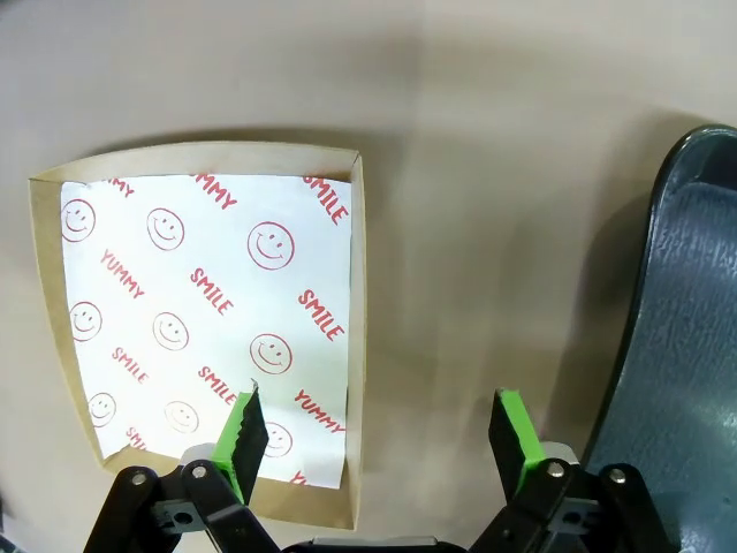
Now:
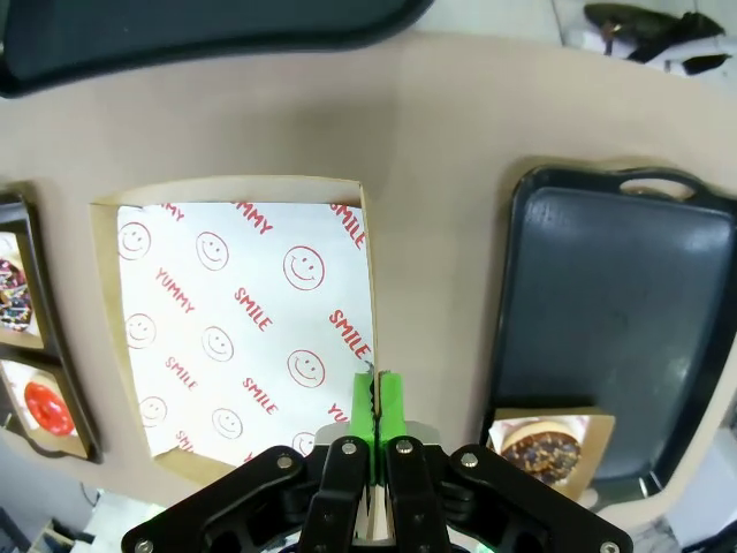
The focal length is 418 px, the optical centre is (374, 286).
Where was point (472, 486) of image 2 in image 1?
on the gripper
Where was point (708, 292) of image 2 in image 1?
out of view
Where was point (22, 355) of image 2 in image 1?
out of view
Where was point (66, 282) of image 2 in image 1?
out of view
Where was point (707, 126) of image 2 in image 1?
out of view
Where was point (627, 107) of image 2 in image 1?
out of view
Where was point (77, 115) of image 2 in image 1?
out of view
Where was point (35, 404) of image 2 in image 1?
out of view
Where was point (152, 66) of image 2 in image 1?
out of view
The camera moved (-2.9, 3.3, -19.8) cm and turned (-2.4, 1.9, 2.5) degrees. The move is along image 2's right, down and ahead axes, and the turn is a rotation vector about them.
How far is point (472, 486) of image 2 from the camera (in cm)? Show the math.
Same point in image 1: it moves with the camera, so can't triangulate
Depth by eye ≈ 9.1 cm
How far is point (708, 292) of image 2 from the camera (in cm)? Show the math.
Same point in image 1: out of view, so can't triangulate
Depth by eye ≈ 33.5 cm
